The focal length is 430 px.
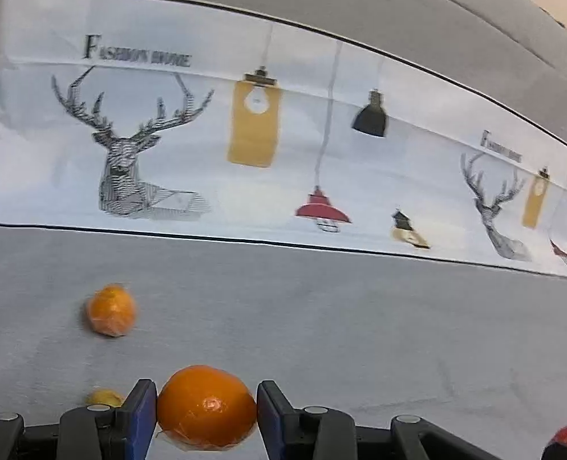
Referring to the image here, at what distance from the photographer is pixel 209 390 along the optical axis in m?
0.137

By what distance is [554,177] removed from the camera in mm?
771

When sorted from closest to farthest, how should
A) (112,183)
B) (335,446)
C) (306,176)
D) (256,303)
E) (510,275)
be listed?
1. (335,446)
2. (256,303)
3. (112,183)
4. (306,176)
5. (510,275)

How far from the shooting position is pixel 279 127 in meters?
0.536

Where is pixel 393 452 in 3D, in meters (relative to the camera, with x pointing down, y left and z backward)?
(0.050, -0.027, -0.086)

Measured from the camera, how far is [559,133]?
72.9cm

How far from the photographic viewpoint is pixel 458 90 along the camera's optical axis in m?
0.613

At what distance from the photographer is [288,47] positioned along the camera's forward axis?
0.510 metres

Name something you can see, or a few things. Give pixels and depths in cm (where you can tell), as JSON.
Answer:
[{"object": "grey sofa seat", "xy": [393, 340], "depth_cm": 42.0}, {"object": "small yellow fruit", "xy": [104, 397]}]

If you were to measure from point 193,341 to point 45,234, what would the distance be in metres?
0.183

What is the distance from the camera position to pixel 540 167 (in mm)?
745

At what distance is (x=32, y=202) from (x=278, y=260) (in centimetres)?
27.2

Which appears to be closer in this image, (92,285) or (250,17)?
(92,285)

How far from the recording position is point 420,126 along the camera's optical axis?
61.4 cm

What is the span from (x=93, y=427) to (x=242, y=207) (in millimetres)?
429

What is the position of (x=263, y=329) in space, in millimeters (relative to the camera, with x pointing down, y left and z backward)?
(89, 17, -374)

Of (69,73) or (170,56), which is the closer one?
(69,73)

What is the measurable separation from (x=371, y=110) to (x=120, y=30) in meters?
0.343
